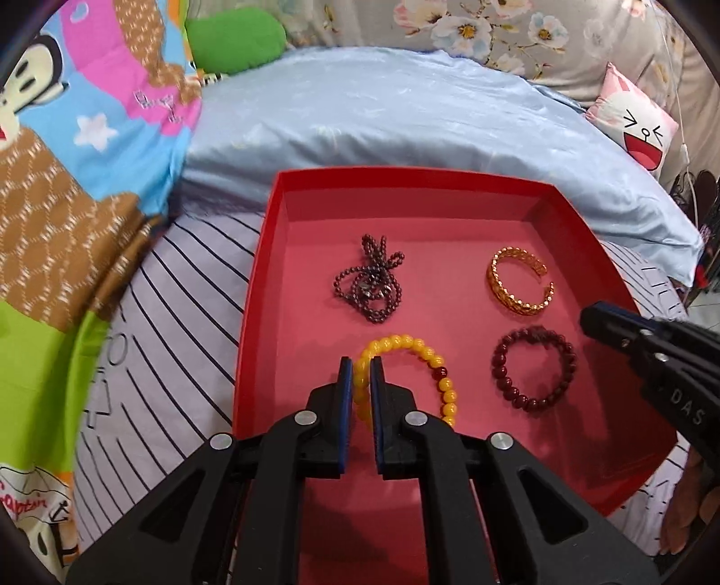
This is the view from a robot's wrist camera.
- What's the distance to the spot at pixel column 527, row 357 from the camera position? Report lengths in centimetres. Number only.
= 15.2
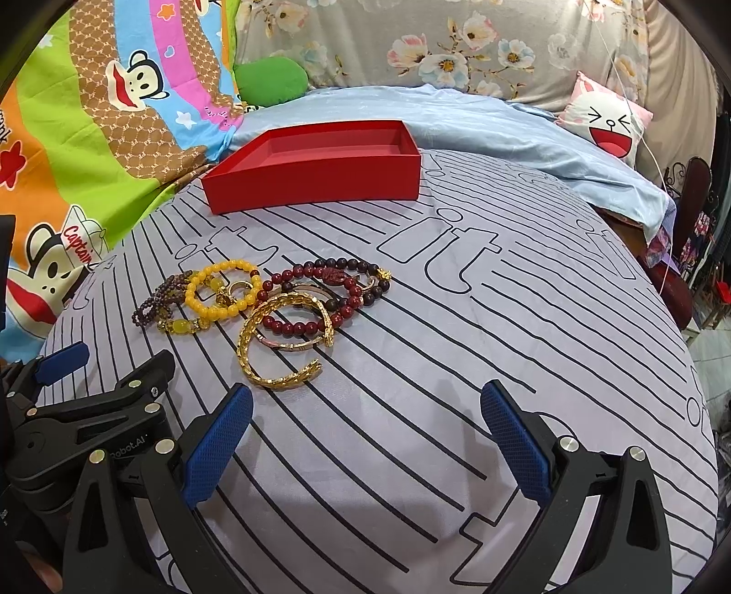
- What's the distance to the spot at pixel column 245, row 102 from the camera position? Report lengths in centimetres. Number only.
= 80.8
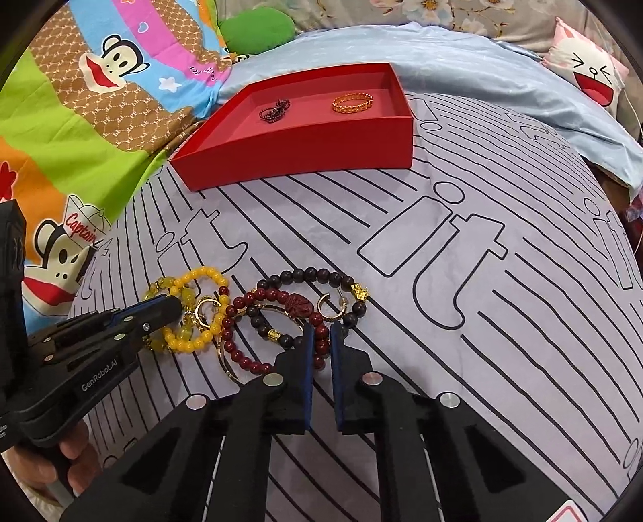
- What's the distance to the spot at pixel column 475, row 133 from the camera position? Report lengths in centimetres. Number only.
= 20.9
